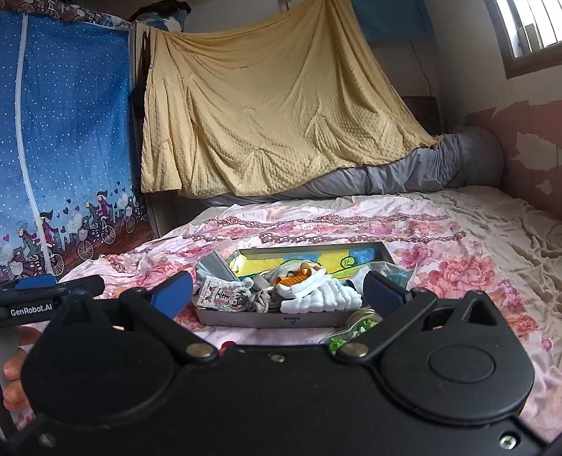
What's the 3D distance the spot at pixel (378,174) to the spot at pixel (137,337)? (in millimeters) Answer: 1085
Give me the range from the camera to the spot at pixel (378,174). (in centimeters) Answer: 102.8
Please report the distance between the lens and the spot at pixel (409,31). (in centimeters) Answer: 136.5
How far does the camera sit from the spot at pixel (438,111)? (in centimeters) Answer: 146.1
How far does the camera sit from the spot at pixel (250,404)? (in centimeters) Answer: 4.6
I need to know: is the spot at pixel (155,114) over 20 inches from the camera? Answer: yes
